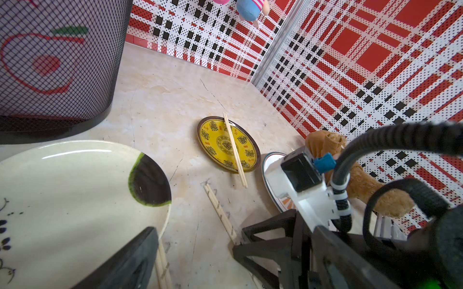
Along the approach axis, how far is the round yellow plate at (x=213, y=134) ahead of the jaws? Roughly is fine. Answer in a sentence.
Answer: The round yellow plate lies ahead of the gripper tips, along the gripper axis, by 261 mm.
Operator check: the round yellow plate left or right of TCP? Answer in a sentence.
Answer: To bring the tool in line with the round yellow plate, nudge it left.
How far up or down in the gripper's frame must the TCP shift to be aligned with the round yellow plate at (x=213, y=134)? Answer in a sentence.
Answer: In the end effector's frame, the vertical correction needed to align with the round yellow plate at (x=213, y=134) is 56 mm down.
